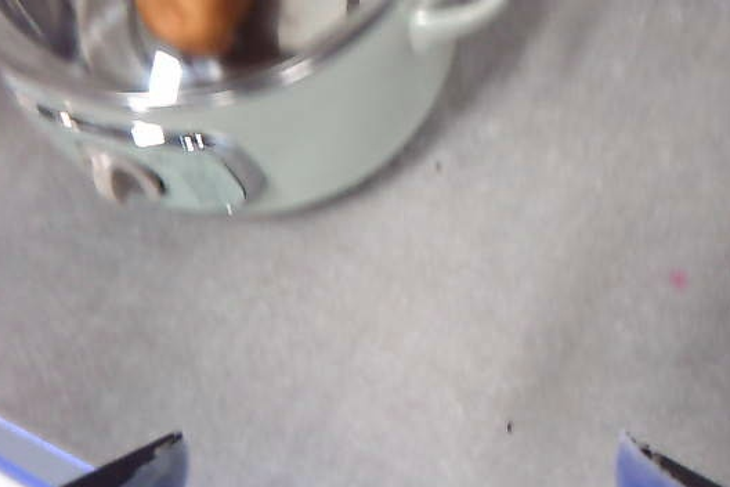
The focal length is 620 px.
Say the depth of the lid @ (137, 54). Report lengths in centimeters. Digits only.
32.9
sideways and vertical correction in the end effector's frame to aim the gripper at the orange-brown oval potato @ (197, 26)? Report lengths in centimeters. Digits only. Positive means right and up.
(-10.8, +10.1)
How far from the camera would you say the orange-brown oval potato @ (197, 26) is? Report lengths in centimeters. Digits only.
31.4
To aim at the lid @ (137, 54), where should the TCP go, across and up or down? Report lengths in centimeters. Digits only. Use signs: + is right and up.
(-14.5, +8.8)
